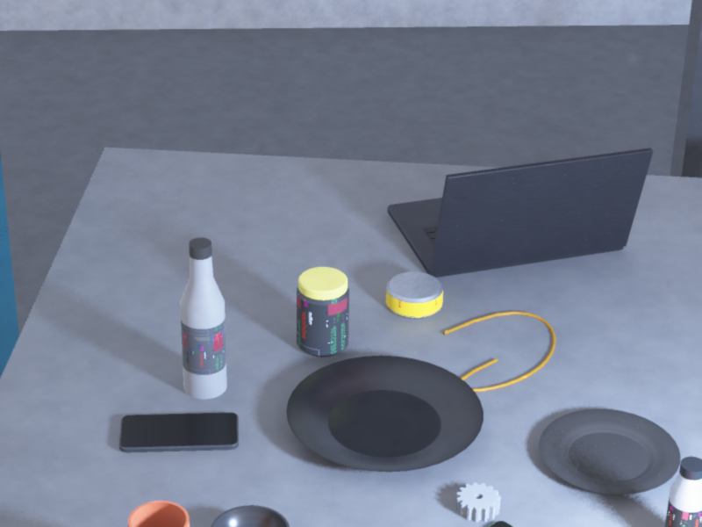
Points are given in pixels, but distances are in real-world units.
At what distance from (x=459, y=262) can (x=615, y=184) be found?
0.266 m

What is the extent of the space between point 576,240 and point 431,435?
528mm

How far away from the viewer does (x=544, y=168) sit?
8.242ft

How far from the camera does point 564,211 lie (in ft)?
8.511

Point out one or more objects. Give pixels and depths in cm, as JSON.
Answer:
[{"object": "phone", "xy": [179, 432], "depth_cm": 225.6}, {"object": "bottle", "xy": [203, 327], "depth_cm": 227.6}]

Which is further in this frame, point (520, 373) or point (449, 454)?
point (520, 373)

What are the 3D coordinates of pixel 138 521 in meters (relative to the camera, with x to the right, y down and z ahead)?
(-0.251, 0.303, 1.998)

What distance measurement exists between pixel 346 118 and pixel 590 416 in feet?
9.575

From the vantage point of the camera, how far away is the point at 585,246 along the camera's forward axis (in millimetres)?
2668

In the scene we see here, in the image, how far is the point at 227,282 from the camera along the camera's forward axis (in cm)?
260.0

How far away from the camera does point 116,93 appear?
524.4 centimetres

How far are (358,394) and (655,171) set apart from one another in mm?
2689

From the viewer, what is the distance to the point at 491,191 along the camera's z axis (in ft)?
8.256

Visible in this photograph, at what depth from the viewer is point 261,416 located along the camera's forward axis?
90.69 inches

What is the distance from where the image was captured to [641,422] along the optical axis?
7.495ft

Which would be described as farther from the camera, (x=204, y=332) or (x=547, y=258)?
(x=547, y=258)

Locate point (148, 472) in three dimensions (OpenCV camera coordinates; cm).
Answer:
(-26.2, 27.1, 219.5)

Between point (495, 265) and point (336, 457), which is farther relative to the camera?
point (495, 265)
